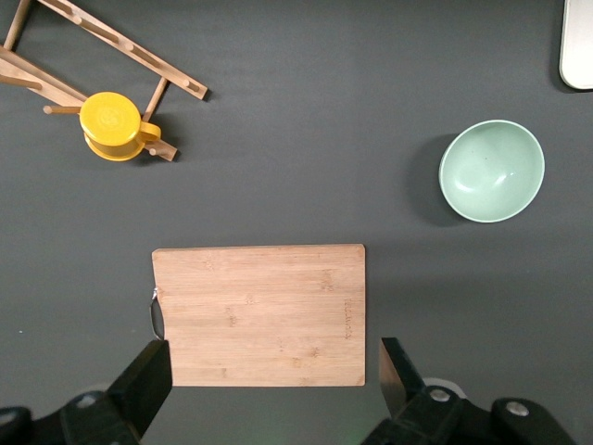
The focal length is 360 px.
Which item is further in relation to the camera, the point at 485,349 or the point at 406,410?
the point at 485,349

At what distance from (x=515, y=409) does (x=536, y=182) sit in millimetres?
470

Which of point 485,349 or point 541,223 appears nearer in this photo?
point 541,223

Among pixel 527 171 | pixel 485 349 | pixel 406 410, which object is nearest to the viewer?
pixel 406 410

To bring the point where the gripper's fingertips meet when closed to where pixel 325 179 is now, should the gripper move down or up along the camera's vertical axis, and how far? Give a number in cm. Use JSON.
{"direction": "up", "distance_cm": 13.3}

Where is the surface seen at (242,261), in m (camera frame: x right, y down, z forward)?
(-0.088, 0.055, 0.555)

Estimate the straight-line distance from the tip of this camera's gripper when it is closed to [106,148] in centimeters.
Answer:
40.2

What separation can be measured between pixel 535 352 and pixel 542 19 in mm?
497

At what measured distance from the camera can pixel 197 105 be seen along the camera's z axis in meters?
0.525

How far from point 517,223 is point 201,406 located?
1.973 feet

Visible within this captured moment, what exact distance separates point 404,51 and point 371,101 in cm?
8.0

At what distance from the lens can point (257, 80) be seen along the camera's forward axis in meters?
0.514

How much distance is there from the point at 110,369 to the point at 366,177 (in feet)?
1.782

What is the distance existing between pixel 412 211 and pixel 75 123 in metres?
0.527

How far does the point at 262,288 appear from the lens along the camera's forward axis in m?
0.562

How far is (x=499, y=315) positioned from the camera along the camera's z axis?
56.7cm

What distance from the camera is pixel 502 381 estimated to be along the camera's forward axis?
1.935ft

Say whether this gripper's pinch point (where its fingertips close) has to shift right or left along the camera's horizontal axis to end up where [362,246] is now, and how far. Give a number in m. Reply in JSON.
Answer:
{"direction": "right", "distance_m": 0.106}

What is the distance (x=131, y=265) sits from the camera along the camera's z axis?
58.0cm

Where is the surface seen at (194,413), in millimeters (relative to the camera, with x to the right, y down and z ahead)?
(-186, 332, 631)

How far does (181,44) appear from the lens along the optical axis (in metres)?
0.509

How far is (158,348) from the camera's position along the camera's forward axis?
0.139m

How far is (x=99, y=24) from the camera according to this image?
462 millimetres

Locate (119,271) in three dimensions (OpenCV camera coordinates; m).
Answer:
(-0.293, 0.073, 0.583)

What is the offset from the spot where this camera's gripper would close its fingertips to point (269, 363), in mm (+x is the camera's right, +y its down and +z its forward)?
(-39, 164, 426)

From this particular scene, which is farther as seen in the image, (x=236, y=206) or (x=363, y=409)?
(x=363, y=409)

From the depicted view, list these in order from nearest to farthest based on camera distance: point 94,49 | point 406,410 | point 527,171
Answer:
point 406,410 → point 527,171 → point 94,49
